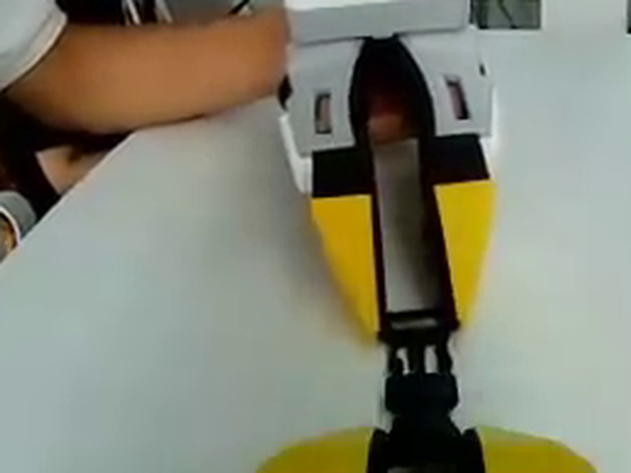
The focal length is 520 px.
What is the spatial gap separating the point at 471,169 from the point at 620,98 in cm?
26.3

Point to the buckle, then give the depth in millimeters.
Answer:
(415, 384), 140 millimeters

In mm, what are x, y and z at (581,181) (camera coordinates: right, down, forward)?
(138, -28, 243)

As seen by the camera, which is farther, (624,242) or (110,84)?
(110,84)

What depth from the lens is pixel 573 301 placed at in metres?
0.17

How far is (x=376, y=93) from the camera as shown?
0.729 ft

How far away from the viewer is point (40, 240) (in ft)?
0.89

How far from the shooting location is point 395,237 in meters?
0.22

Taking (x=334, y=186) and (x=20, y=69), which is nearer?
(x=334, y=186)

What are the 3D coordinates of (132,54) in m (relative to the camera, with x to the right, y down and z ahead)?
(-0.147, -0.135, 0.364)

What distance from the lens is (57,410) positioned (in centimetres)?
16.2

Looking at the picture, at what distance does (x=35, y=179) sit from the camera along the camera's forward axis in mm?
809

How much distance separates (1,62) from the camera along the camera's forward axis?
1.083 feet

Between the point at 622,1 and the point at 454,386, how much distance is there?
7.173 ft

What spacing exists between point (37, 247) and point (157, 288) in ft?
0.34

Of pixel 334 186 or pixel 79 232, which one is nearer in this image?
pixel 334 186

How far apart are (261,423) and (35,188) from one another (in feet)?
2.70

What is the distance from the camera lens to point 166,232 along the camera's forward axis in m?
0.26
